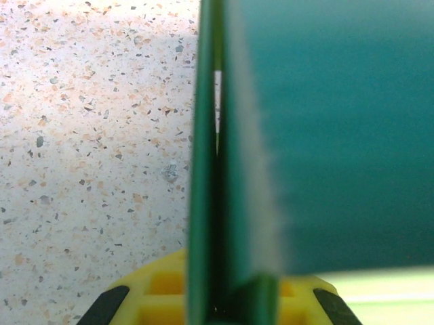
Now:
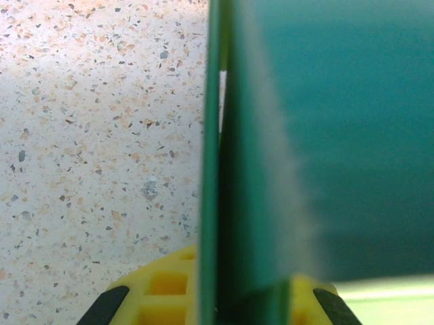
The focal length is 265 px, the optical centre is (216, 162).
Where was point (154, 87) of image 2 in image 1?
[171, 77]
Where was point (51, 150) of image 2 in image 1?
[70, 136]
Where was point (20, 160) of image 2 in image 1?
[38, 145]
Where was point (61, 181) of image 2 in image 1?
[80, 165]
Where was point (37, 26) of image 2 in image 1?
[54, 21]
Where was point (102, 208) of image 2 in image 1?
[123, 191]
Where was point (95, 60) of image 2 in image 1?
[113, 52]
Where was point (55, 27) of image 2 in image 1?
[72, 22]
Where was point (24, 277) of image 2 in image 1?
[43, 262]
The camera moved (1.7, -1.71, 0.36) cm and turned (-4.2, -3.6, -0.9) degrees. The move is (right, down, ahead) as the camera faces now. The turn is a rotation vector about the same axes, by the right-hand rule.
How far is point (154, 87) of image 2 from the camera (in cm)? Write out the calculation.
Same point in image 1: (171, 77)
Lens distortion: small
Without the rotation = (171, 77) rotated by (4.2, 3.6, 0.9) degrees = (189, 55)
Parallax in x = 189 − 154 = 35 px
Pixels from centre = 189 − 216 = -27 px
Depth = (focal length × move right − pixels from centre × move ahead) / parallax = (265 × 1.7 − (-27) × 0.36) / 35 = (450.5 − (-9.72)) / 35 = 460.22 / 35 = 13.1 cm
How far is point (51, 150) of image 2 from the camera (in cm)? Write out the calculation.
Same point in image 1: (70, 136)
Lens distortion: small
Without the rotation = (70, 136) rotated by (4.2, 3.6, 0.9) degrees = (90, 115)
Parallax in x = 90 − 51 = 39 px
Pixels from centre = 90 − 216 = -126 px
Depth = (focal length × move right − pixels from centre × move ahead) / parallax = (265 × 1.7 − (-126) × 0.36) / 39 = (450.5 − (-45.36)) / 39 = 495.86 / 39 = 12.7 cm
